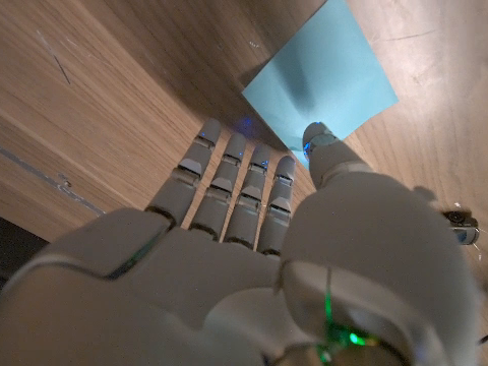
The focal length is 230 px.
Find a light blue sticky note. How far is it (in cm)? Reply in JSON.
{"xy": [320, 82], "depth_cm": 15.4}
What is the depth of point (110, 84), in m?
0.190
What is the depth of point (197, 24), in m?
0.146
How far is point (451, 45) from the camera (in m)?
0.127
